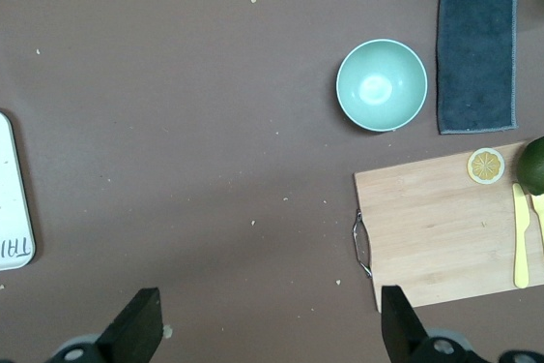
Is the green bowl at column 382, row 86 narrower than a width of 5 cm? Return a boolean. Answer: false
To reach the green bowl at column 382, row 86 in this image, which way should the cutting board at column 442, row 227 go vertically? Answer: up
